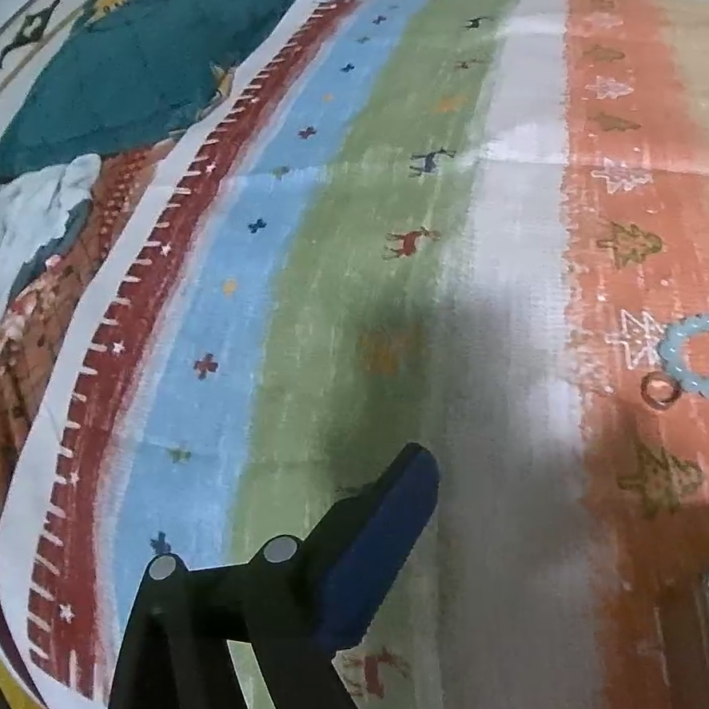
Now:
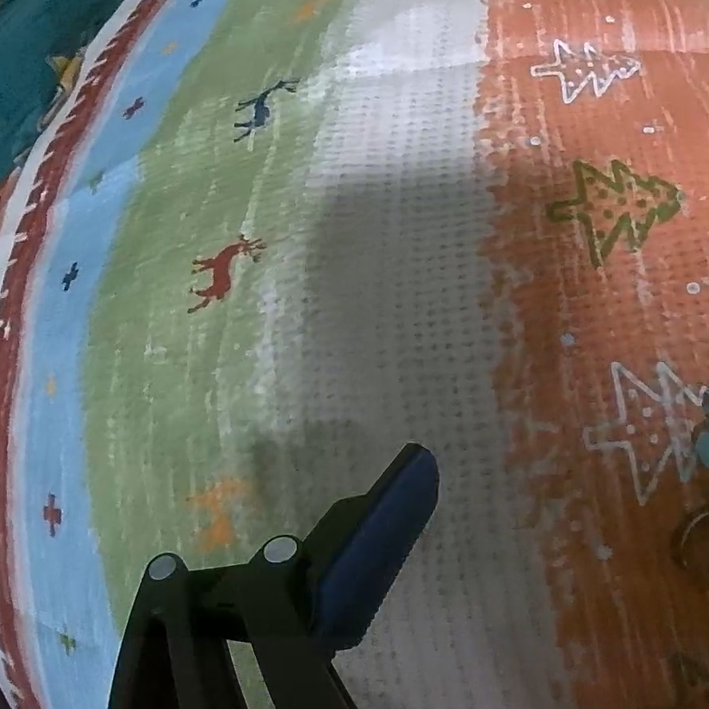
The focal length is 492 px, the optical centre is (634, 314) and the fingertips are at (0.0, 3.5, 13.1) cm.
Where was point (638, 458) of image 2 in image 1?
[630, 349]
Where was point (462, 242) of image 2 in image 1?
[553, 251]
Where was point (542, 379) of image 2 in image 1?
[587, 312]
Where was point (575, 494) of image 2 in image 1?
[598, 362]
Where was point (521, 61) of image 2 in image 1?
[586, 167]
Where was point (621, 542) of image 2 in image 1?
[618, 386]
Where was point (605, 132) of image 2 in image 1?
[628, 209]
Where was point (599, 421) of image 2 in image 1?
[613, 332]
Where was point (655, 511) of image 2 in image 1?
[636, 374]
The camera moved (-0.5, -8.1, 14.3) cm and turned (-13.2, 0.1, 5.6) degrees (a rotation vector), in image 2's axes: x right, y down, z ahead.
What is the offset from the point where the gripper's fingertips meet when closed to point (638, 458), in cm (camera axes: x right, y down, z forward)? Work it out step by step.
Match in image 1: (630, 349)
Lens distortion: small
Without the rotation = (630, 349) rotated by (13.2, -0.1, -5.6) degrees = (627, 235)
Shift in y = 235 − 458 = -223 px
Pixels from centre = 235 − 314 = -79 px
Depth = (focal length × move down − pixels from centre × move ahead) ÷ shift = (492 × (-8.1) − (-79) × 14.3) ÷ (-223) = (-3985.2 − (-1129.7)) ÷ (-223) = -2855.5 ÷ (-223) = 12.8 cm
Right of the camera ≈ 0.1 cm
Down from the camera ≈ 3.9 cm
From the fingertips = (right, down, depth) − fingertips = (0.1, 3.9, 12.8) − (0.0, 3.5, 13.1) = (0.1, 0.4, -0.3) cm
Would the fingertips close on that exact spot? yes
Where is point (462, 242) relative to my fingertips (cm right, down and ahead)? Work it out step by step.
Match in image 1: (553, 251)
Lens distortion: small
Without the rotation = (553, 251) rotated by (13.2, -0.1, -5.6) degrees = (536, 139)
Shift in y = 139 − 242 = -103 px
Pixels from centre = 139 − 314 = -175 px
Depth = (focal length × move down − pixels from centre × move ahead) ÷ shift = (492 × (-8.1) − (-175) × 14.3) ÷ (-103) = (-3985.2 − (-2502.5)) ÷ (-103) = -1482.7 ÷ (-103) = 14.4 cm
Right of the camera ≈ -5.3 cm
Down from the camera ≈ -2.2 cm
From the fingertips = (right, down, depth) − fingertips = (-5.3, -2.2, 14.4) − (0.0, 3.5, 13.1) = (-5.3, -5.7, 1.3) cm
Would the fingertips close on that exact spot? no
